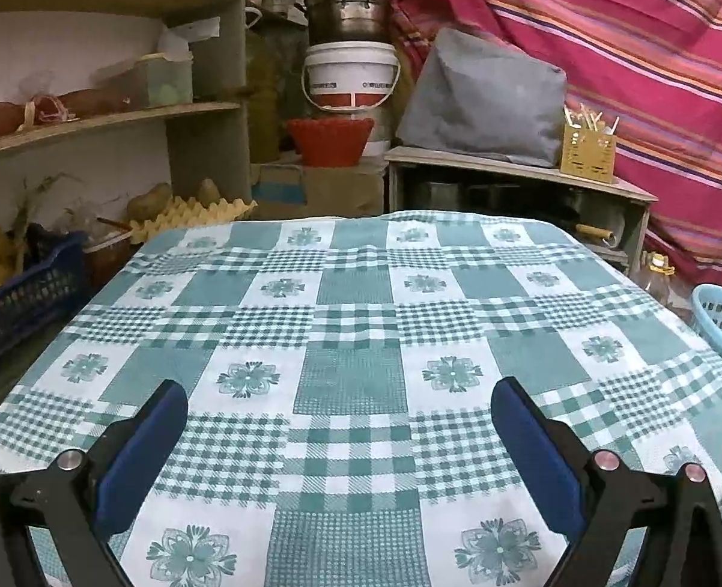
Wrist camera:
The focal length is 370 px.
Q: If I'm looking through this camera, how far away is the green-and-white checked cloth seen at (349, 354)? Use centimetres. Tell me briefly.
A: It's 30.4 centimetres away.
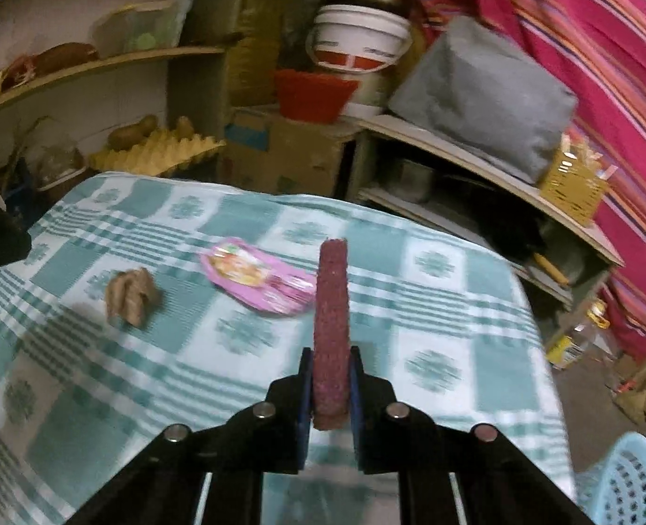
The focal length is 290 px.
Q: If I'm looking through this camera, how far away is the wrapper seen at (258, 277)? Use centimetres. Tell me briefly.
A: It's 25.3 centimetres away.
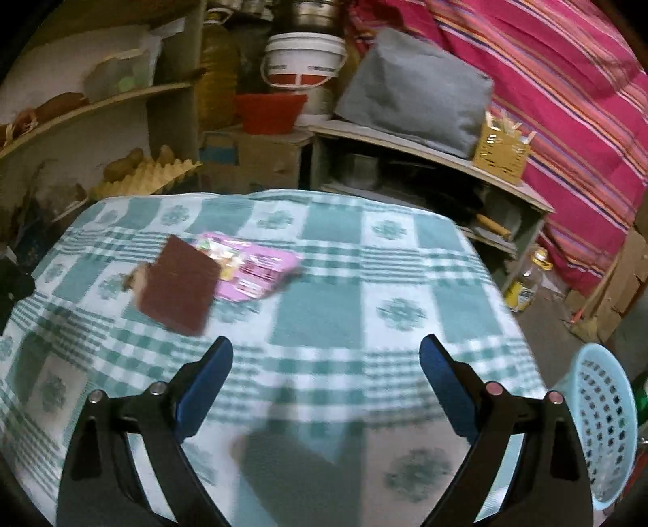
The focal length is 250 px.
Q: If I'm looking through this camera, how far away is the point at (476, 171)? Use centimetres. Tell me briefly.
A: It's 53.6 centimetres away.
